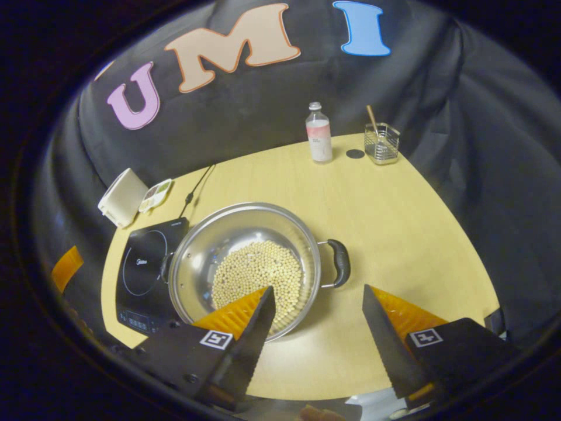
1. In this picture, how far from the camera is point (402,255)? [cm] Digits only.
27.0
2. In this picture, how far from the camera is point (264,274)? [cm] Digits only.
32.2
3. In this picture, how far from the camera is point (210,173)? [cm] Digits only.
64.6
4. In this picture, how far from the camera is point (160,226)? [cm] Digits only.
41.3
